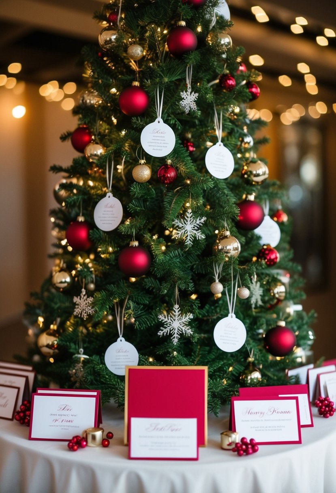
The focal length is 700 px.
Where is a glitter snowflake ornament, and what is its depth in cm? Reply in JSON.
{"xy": [175, 324], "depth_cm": 141.0}
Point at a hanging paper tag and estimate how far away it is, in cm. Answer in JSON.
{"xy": [230, 333], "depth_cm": 141.3}
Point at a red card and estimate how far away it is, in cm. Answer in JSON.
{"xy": [167, 395], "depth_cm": 130.4}
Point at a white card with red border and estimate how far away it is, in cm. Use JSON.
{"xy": [62, 414], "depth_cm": 134.7}
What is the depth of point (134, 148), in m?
1.490
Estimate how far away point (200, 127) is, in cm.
150.9
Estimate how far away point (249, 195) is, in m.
1.521
